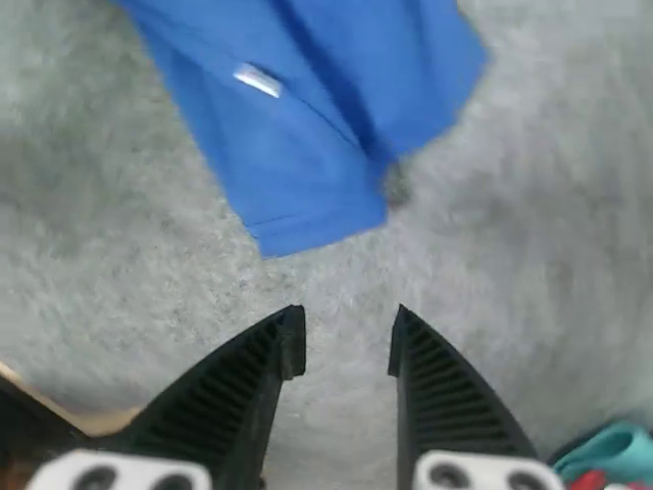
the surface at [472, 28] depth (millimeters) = 190
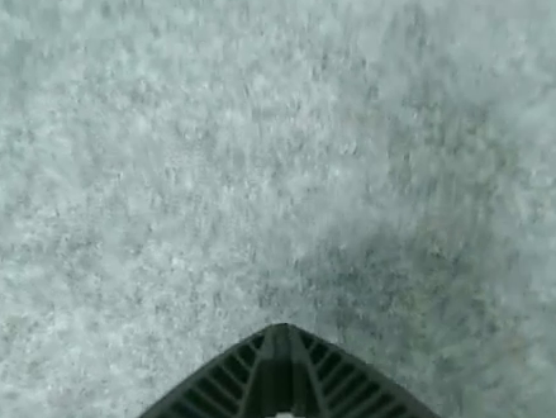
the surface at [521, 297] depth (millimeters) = 174
